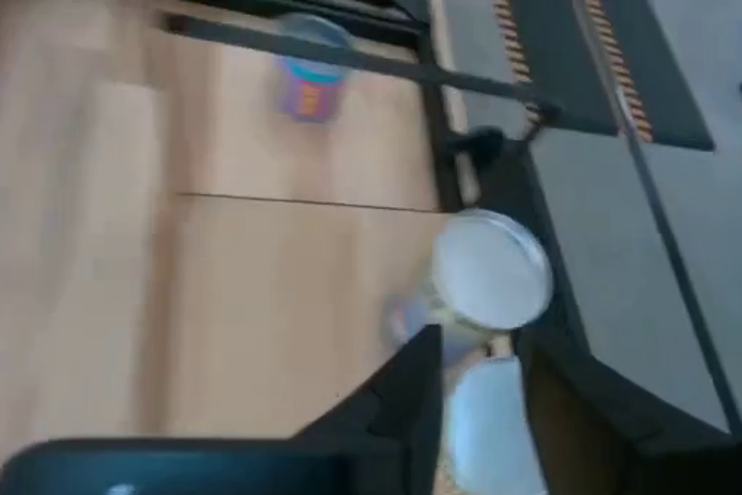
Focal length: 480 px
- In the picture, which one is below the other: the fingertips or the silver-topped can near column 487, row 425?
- The silver-topped can near column 487, row 425 appears below the fingertips in the picture.
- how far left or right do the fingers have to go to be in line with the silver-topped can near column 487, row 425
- It comes to 1.3 cm to the right.
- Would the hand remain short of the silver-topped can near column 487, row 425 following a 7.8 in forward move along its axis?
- no
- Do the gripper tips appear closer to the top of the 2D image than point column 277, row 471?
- Yes.
